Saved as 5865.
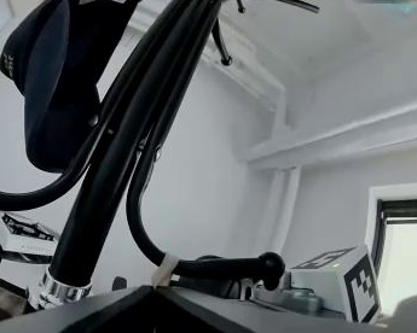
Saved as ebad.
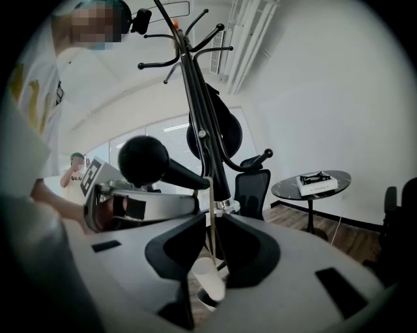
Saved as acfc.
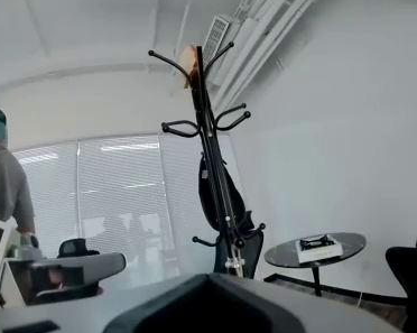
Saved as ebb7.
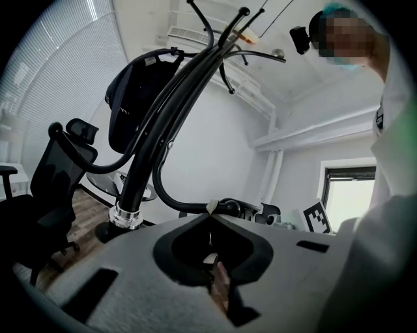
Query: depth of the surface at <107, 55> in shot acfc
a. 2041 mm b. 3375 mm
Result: a
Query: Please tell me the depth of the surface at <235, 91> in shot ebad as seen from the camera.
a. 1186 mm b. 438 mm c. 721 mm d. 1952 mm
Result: d
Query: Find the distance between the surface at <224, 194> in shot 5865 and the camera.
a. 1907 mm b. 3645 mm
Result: a
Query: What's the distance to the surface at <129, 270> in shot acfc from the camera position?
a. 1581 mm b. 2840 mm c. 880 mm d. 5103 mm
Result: a
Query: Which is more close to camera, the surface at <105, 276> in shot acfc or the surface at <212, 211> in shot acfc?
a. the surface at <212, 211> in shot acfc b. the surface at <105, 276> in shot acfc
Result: b
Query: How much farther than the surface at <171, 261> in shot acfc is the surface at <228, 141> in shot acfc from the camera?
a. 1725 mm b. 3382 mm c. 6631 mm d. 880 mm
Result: d
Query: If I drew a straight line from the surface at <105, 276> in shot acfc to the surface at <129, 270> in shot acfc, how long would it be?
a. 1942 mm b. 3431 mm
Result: a
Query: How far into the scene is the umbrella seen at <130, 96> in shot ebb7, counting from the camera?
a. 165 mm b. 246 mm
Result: a
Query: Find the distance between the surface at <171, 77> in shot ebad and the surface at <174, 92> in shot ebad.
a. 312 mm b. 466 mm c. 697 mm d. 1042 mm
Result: b
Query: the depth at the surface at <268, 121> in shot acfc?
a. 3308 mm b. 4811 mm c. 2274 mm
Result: c
